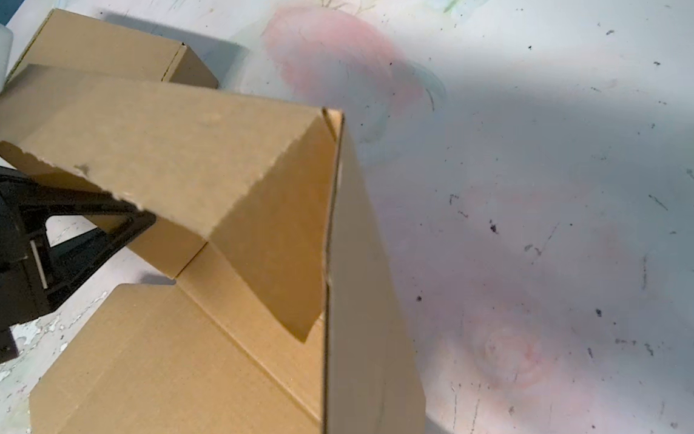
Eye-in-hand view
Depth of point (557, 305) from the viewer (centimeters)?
22

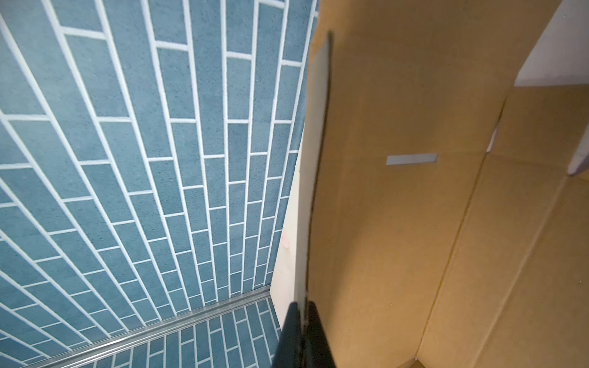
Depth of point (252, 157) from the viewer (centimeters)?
42

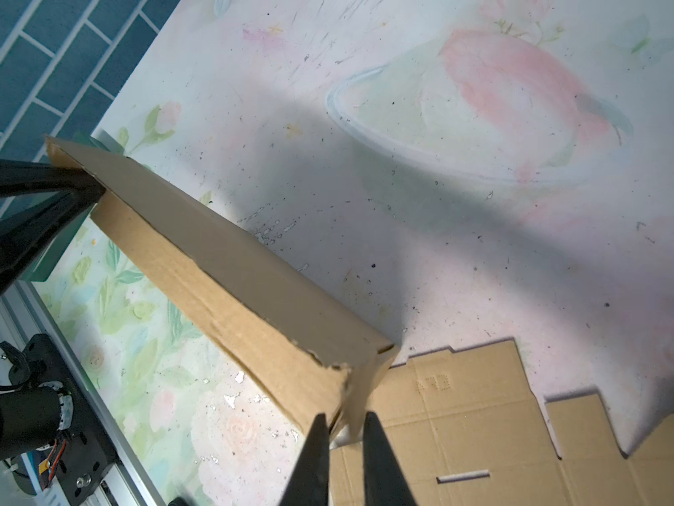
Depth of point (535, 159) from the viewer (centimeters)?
25

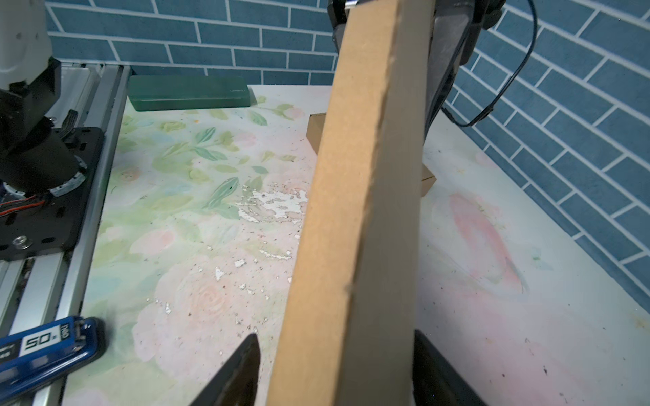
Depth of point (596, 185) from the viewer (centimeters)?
41

